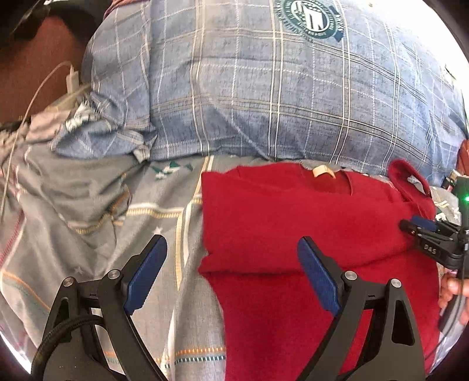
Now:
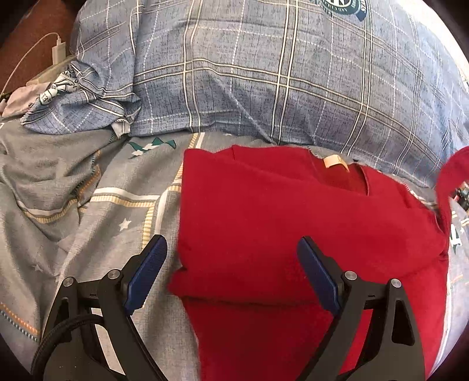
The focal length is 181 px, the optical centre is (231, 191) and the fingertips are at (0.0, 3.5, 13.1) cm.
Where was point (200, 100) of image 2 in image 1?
[208, 129]
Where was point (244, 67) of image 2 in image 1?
[242, 99]
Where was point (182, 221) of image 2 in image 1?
[205, 225]
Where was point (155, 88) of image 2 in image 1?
[169, 119]
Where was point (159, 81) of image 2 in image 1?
[172, 113]
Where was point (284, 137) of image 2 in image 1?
[279, 154]
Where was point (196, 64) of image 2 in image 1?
[203, 98]
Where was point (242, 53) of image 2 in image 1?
[239, 86]
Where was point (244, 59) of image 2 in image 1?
[241, 91]
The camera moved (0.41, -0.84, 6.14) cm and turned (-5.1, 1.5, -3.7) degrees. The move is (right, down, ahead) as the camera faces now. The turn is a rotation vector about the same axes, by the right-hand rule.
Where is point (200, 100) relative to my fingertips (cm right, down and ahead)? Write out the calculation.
Match in image 1: (208, 129)
Lens distortion: too large to triangulate
Depth by eye ≈ 24.9 cm
Right of the camera ≈ -4.7 cm
Down from the camera ≈ -13.9 cm
From the fingertips = (right, down, depth) − fingertips = (-4.7, -13.9, 24.9) − (0.0, 3.5, 13.1) = (-4.7, -17.4, 11.8) cm
Is that point where the fingertips would close? no
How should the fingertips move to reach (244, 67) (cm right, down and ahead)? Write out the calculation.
Match in image 1: (242, 99)
Lens distortion: too large to triangulate
Depth by eye ≈ 22.0 cm
Right of the camera ≈ 1.9 cm
Down from the camera ≈ -18.3 cm
From the fingertips = (right, down, depth) − fingertips = (1.9, -18.3, 22.0) − (0.0, 3.5, 13.1) = (1.9, -21.8, 8.9) cm
Is that point where the fingertips would close? no
